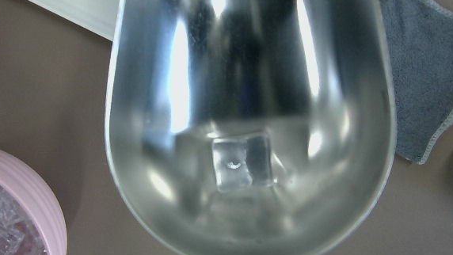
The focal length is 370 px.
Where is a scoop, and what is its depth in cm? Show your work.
Pixel: (247, 58)
Edges: (106, 145), (394, 145)
Span in the image = 394 − 106 = 288 px
Physical span ≈ 11.8 cm
Depth = focal length × physical span / span in the image = 370 × 11.8 / 288 = 15.2 cm
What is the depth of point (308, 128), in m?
0.157
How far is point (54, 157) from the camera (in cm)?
36.8
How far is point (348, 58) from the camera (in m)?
0.160
